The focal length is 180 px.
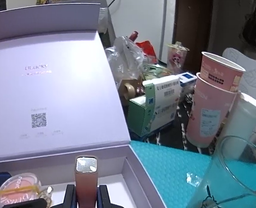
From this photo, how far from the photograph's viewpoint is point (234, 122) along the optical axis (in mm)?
312

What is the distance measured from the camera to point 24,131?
0.194 meters

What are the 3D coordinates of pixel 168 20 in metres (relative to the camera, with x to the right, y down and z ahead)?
(0.219, -0.423, 0.851)

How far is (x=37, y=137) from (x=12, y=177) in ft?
0.189

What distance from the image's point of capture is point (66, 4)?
27.0cm

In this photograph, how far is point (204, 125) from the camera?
1.086 feet

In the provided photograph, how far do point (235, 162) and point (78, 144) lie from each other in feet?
0.647

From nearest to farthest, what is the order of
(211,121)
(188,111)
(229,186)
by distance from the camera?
(229,186)
(211,121)
(188,111)

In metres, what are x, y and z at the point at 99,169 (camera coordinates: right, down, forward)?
(-0.037, 0.087, 0.232)

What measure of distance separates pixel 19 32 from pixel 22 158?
22.4 centimetres

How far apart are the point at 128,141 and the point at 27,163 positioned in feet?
0.422

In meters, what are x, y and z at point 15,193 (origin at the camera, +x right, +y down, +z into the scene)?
(-0.110, 0.087, 0.140)

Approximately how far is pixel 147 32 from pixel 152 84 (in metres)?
0.666

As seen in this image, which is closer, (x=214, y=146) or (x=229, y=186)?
(x=229, y=186)

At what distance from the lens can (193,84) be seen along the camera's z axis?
1.797 feet

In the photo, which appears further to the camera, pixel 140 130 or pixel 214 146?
pixel 214 146

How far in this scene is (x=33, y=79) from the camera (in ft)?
0.764

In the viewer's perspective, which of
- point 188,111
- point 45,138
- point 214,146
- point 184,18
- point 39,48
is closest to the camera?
point 45,138

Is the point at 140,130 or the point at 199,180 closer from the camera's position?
the point at 199,180

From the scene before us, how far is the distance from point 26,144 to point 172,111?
29.5 centimetres

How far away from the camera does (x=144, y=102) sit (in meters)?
0.329

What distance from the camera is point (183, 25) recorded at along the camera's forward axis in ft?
11.109

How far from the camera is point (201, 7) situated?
313.4cm
